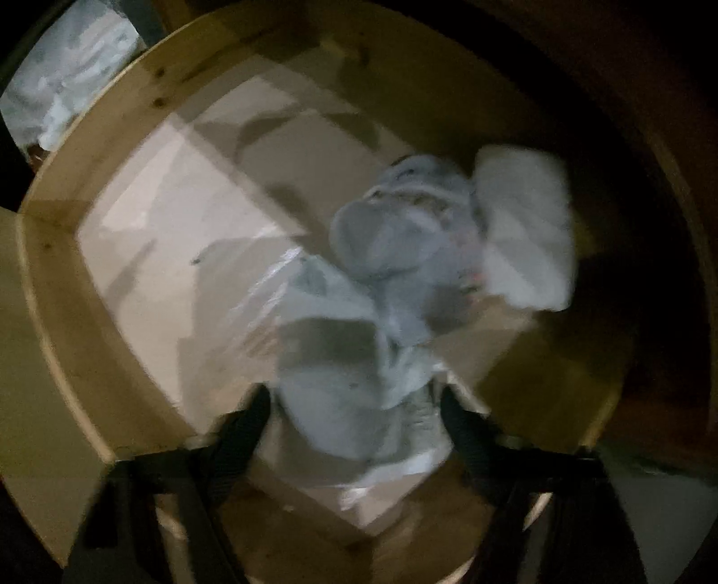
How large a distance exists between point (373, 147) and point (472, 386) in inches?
6.20

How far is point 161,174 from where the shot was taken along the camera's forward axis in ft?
0.463

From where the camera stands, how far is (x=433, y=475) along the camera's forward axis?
0.468 feet

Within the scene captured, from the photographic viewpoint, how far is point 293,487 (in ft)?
0.464

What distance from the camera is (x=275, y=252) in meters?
0.146

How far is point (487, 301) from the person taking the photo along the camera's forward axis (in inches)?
5.88

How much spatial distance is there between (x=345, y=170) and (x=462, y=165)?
7.3 cm

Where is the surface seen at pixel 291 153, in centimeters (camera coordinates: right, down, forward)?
(-3.8, -9.7, 14.8)

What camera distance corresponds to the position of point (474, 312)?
0.487 ft

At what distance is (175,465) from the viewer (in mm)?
59

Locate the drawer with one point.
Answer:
(90, 279)

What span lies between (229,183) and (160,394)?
0.138m

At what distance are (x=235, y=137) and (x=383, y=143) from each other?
98 mm

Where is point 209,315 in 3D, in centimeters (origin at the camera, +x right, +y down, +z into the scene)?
(-8.2, 0.3, 14.3)

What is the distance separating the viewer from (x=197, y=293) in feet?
0.468
